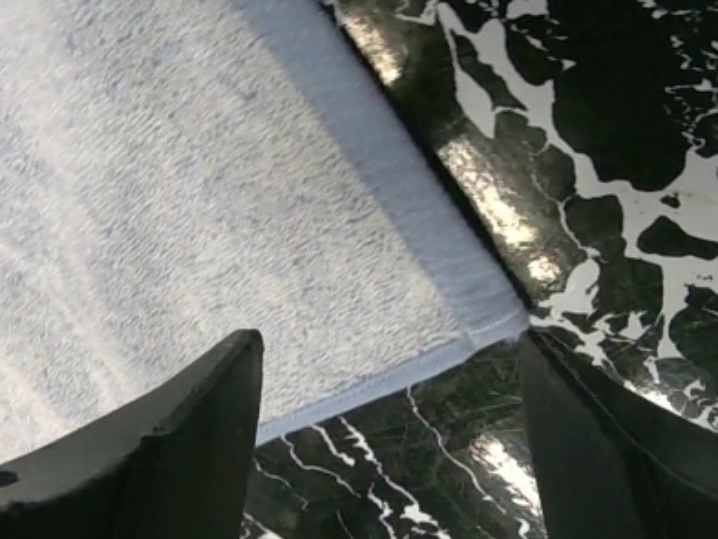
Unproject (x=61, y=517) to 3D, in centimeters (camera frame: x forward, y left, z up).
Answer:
(6.3, 2.6, -2.1)

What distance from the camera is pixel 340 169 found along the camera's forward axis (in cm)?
17.3

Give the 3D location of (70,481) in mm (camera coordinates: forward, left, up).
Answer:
(76, 30, -22)

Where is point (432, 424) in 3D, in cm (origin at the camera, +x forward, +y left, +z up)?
(21.5, -2.2, -4.7)

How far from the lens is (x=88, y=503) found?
0.228 ft

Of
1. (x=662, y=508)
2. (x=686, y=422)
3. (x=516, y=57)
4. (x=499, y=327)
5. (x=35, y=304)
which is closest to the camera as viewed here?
(x=662, y=508)

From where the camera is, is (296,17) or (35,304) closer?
(296,17)

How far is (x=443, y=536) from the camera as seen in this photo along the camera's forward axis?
24.7 cm

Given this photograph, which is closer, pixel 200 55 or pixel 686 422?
pixel 686 422

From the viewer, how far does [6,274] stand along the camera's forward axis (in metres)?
0.233

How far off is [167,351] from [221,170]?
7.5 centimetres

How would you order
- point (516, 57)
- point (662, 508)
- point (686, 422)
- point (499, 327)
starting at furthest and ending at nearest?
point (499, 327)
point (516, 57)
point (686, 422)
point (662, 508)

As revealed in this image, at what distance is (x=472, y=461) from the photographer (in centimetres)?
21.9

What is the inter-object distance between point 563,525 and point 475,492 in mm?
119

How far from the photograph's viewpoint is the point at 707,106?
138mm

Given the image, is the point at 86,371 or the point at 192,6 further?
the point at 86,371

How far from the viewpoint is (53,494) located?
0.070m

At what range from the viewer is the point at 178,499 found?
0.310 feet

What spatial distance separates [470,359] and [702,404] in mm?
61

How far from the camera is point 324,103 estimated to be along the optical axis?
164 mm

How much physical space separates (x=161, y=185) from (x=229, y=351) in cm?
7.6

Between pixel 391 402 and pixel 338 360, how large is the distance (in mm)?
21

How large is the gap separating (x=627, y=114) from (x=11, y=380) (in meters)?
0.232
